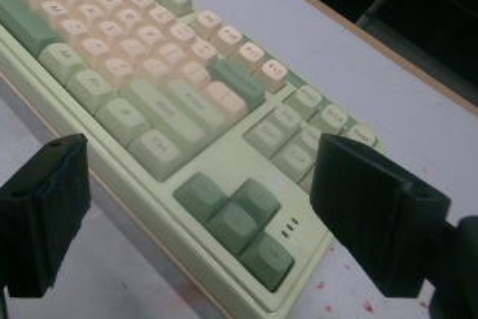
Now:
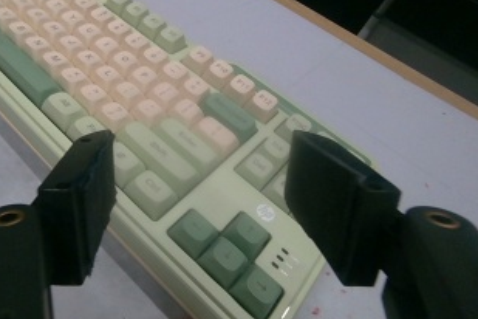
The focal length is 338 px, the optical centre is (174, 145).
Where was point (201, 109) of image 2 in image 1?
[209, 73]
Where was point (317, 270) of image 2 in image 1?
[325, 245]
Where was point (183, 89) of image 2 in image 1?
[190, 51]
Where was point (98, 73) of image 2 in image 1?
[100, 28]
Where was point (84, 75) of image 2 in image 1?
[85, 28]
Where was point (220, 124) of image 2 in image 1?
[229, 90]
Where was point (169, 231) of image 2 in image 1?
[175, 194]
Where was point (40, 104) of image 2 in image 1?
[38, 53]
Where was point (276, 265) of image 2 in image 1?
[285, 234]
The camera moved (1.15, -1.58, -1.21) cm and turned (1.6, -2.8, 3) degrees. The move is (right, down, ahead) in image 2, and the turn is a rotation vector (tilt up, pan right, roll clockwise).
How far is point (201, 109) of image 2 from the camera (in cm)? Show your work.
In image 1: (209, 73)
Lens distortion: small
With the camera's turn undone = (209, 73) rotated by (-1.6, 2.8, -3) degrees = (222, 80)
Disparity in y = 80 − 109 = -29 px
Pixels from centre = 80 − 145 = -65 px
Depth = (focal length × move down − pixels from centre × move ahead) ÷ disparity = (338 × (-1.58) − (-65) × (-1.21)) ÷ (-29) = (-534.04 − 78.65) ÷ (-29) = -612.69 ÷ (-29) = 21.1 cm
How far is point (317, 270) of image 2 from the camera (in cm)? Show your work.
In image 1: (325, 245)
Lens distortion: small
With the camera's turn undone = (325, 245) rotated by (-1.6, 2.8, -3) degrees = (352, 249)
Disparity in x = 352 − 317 = 35 px
Pixels from centre = 352 − 174 = 178 px
Depth = (focal length × move right − pixels from centre × move ahead) ÷ disparity = (338 × 1.15 − 178 × (-1.21)) ÷ 35 = (388.7 − (-215.38)) ÷ 35 = 604.08 ÷ 35 = 17.3 cm
